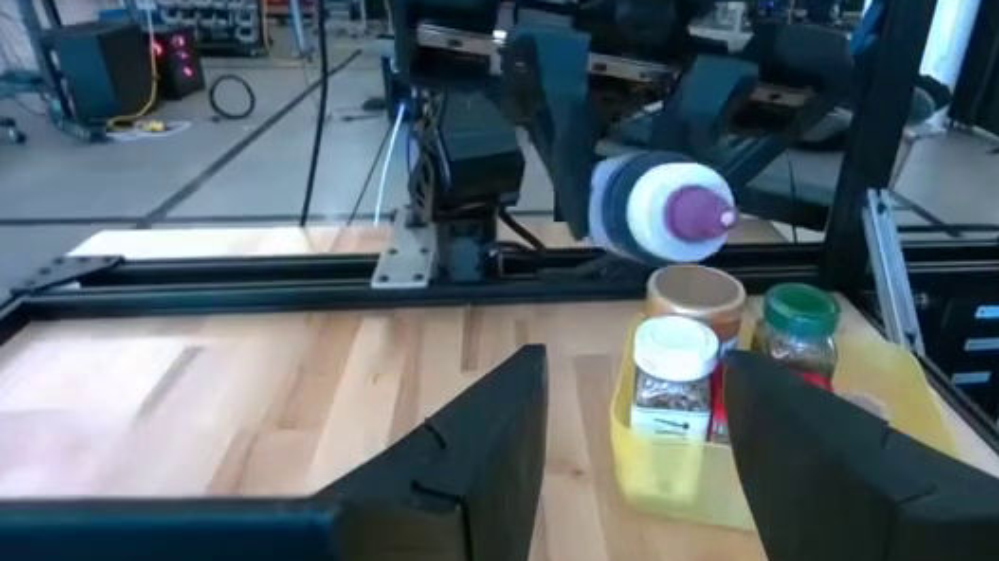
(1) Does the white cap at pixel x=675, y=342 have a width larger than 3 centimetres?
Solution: yes
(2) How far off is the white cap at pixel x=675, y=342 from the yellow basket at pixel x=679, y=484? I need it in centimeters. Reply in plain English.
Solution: It comes to 8.3 centimetres.
